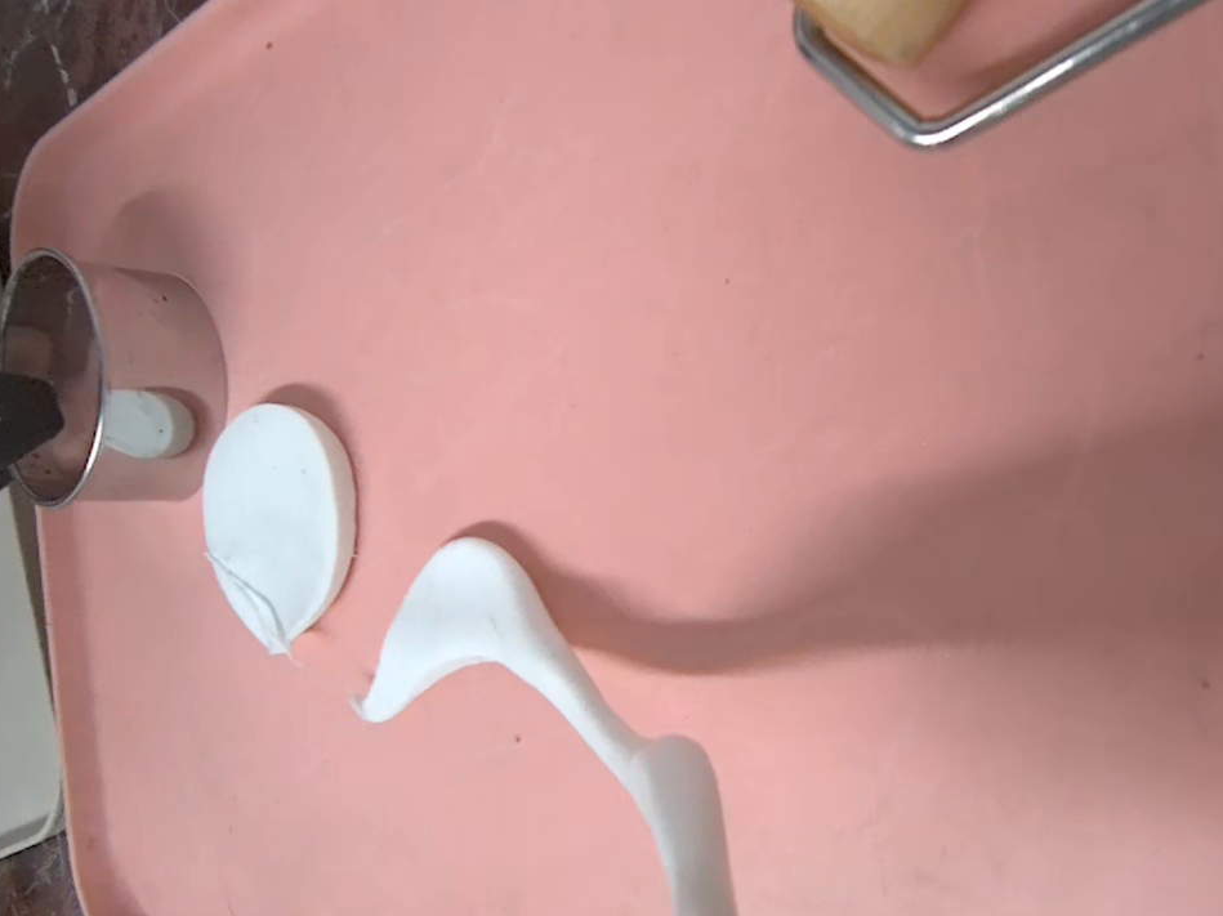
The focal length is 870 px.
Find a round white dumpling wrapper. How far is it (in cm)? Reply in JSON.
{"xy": [282, 479], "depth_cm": 24.6}
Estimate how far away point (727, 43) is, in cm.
17.4
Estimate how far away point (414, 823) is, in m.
0.233
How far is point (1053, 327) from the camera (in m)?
0.145
